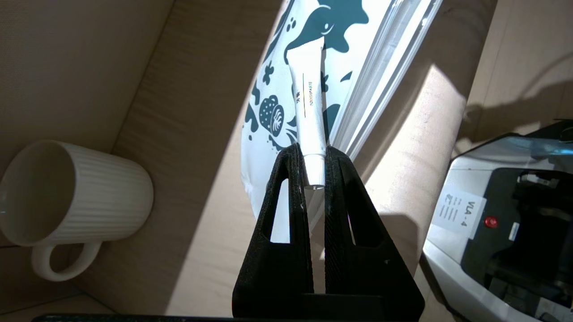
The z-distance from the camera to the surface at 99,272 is 32.8 centimetres.
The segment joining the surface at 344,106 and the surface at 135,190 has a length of 25.0 centimetres.
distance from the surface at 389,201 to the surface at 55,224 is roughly 31.8 centimetres
